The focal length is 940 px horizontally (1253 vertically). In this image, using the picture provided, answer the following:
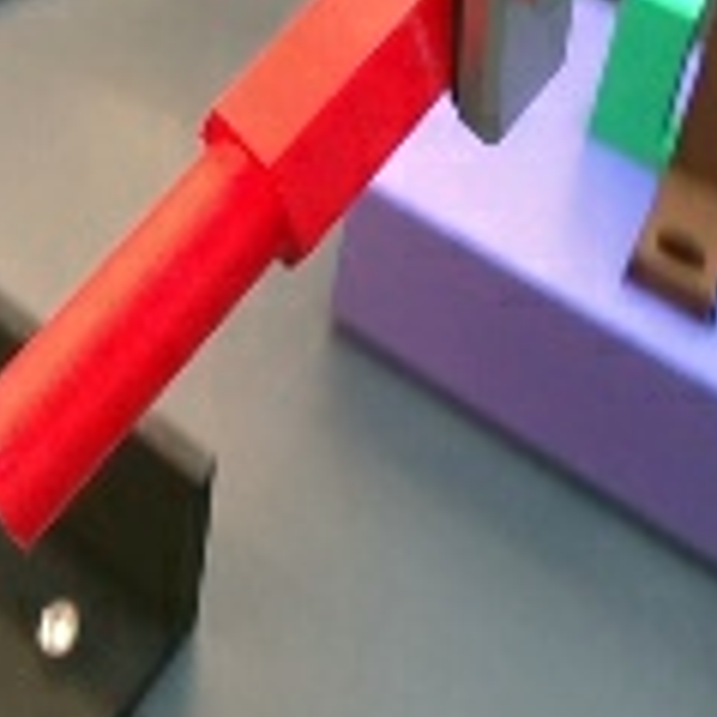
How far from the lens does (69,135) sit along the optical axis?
0.41 meters

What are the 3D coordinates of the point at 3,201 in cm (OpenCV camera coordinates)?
(-14.3, -4.8, 37.8)

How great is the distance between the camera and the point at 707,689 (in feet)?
0.99

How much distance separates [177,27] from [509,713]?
335 millimetres

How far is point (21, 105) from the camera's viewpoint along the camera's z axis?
421mm

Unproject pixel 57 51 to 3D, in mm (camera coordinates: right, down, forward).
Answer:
(-149, -114, 458)

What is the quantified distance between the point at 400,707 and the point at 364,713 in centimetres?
1.1

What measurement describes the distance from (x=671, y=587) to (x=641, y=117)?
14.5 cm

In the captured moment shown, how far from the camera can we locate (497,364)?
0.34 m

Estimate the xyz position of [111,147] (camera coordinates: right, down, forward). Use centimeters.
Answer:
(-11.0, -7.1, 41.6)

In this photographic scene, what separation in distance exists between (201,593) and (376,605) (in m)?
0.05

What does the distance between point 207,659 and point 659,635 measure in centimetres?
14.5

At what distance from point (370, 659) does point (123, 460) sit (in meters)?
0.09

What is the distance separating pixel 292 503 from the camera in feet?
1.03

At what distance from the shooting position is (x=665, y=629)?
313 mm

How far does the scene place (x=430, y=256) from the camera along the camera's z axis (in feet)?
1.11

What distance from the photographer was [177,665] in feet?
0.88

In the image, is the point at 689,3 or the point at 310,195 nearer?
the point at 310,195

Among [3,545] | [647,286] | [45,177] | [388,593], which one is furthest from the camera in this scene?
[45,177]

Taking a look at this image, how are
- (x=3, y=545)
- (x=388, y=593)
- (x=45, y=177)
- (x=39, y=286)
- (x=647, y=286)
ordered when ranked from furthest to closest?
(x=45, y=177) → (x=39, y=286) → (x=647, y=286) → (x=388, y=593) → (x=3, y=545)

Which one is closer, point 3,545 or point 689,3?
point 3,545

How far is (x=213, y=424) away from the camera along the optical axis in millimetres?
328

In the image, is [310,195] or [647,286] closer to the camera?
[310,195]
